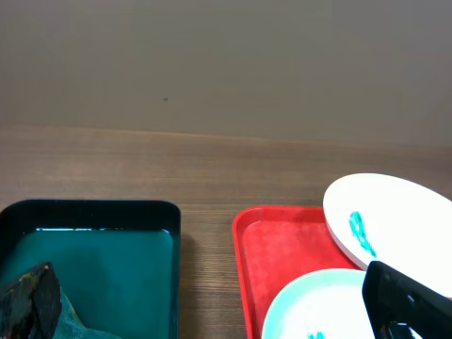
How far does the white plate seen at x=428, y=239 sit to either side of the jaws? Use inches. Right by 10.3 in.
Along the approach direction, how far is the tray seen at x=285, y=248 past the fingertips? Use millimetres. 202 mm.
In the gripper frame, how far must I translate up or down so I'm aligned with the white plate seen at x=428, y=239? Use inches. Down by 6.4 in.
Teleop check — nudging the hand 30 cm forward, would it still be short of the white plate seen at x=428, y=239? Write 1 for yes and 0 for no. 0
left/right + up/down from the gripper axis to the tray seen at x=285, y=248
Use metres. Right by 0.084 m; down by 0.159 m.
